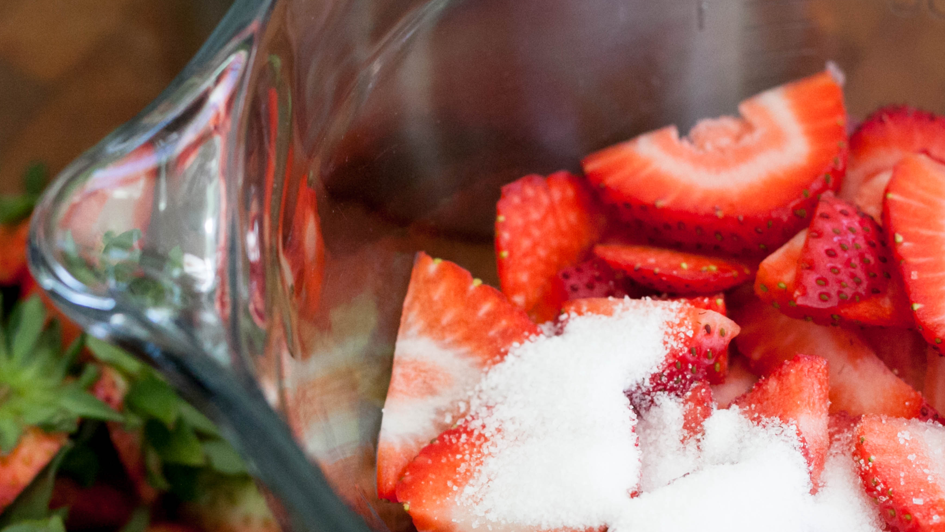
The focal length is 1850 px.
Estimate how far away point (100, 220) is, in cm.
22.3
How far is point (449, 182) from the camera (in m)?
0.278
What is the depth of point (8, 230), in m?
0.317
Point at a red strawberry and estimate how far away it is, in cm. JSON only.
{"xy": [731, 170], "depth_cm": 27.0}
